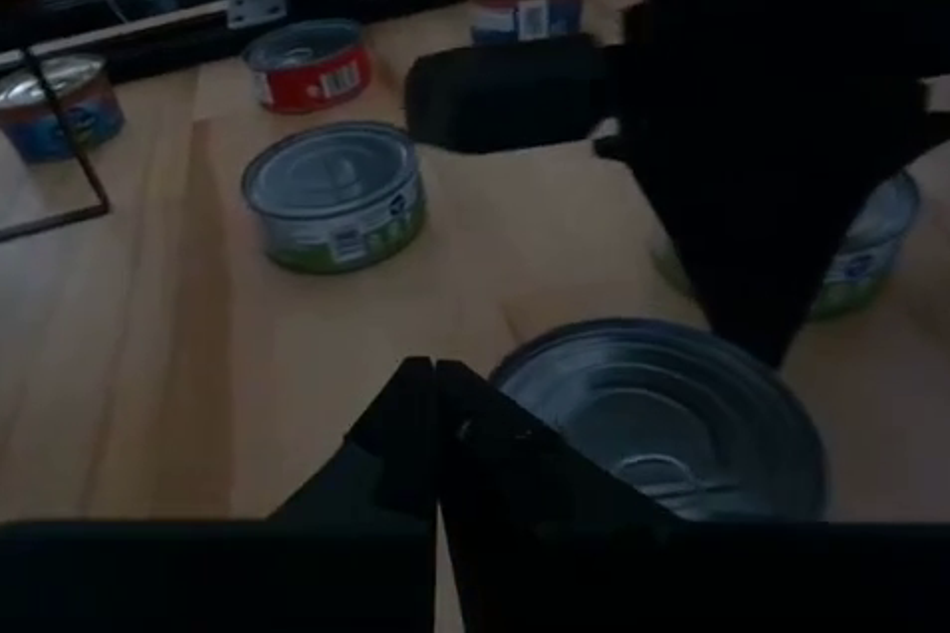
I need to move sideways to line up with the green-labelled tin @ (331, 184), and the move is 35 mm left.
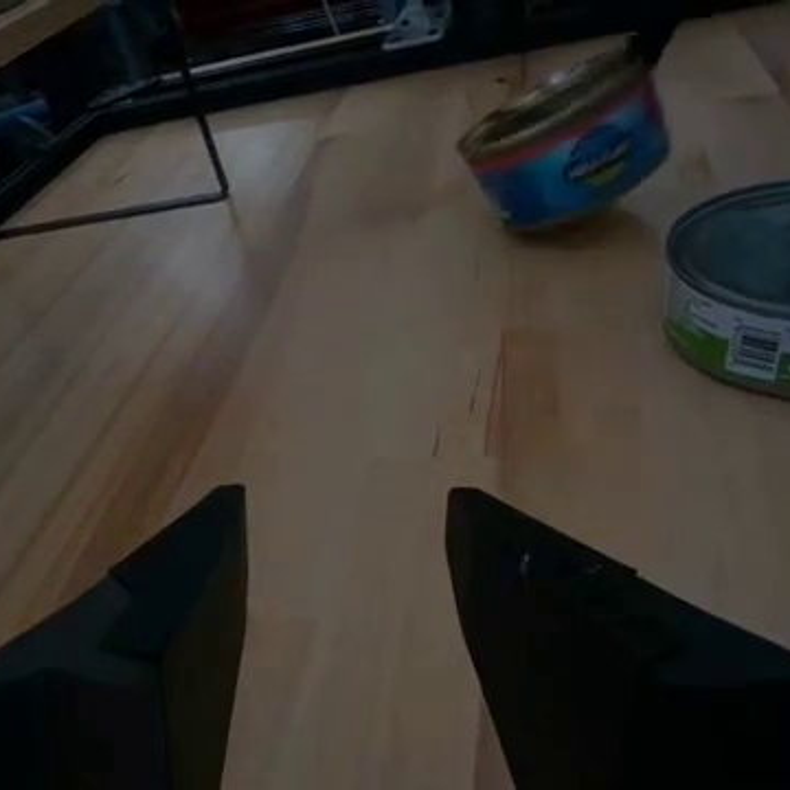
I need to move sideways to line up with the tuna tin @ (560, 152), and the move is 100 mm right.
